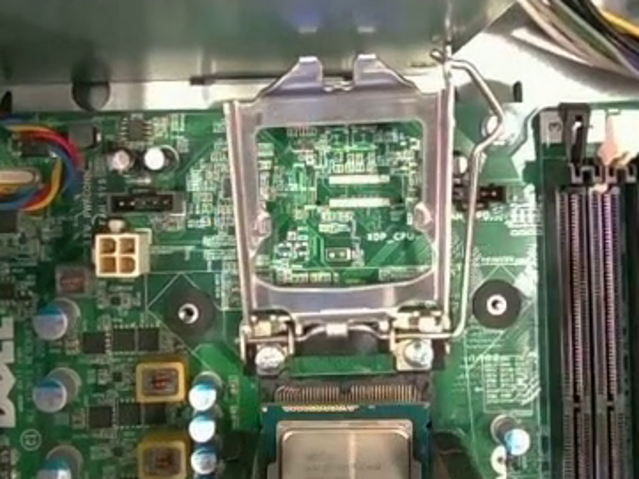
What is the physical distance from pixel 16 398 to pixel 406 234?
10.3 cm

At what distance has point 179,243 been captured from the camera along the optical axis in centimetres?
17.2

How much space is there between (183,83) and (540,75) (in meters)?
0.093

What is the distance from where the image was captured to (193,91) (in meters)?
0.176

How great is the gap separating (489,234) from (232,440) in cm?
8.0

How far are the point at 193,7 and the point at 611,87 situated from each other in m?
0.121

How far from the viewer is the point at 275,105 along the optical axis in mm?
144

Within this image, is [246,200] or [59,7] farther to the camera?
[246,200]

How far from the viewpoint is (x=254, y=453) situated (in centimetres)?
15.0

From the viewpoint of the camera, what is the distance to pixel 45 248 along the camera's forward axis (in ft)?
0.558

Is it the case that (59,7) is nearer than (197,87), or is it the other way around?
(59,7)

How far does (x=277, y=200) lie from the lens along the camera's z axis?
0.564 ft

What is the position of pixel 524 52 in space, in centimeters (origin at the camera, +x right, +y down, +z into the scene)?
(5.4, -4.9, 18.1)

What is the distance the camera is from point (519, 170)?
0.571 ft

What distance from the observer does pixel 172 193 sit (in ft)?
0.530

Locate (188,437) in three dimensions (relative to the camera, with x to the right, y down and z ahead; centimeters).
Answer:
(-3.1, 4.6, 16.8)

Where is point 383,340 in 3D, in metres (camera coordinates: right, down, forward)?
(0.015, 0.024, 0.172)

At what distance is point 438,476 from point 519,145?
0.081m

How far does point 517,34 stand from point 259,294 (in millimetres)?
95

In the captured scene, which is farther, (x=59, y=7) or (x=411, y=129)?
(x=411, y=129)

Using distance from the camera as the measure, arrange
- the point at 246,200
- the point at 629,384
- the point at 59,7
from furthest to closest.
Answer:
the point at 629,384, the point at 246,200, the point at 59,7

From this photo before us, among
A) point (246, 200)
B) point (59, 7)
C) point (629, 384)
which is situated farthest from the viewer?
point (629, 384)

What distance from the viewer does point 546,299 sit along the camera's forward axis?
0.575 ft
